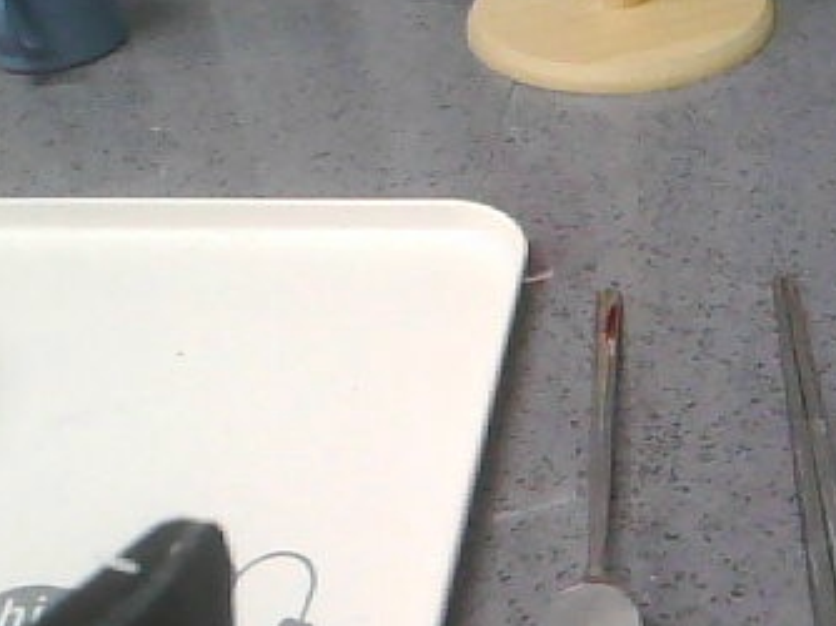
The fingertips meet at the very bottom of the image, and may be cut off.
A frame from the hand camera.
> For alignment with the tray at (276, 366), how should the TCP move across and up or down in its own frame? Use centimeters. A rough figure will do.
11 centimetres left, 10 centimetres down
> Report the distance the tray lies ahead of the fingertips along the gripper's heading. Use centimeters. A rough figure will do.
27 centimetres
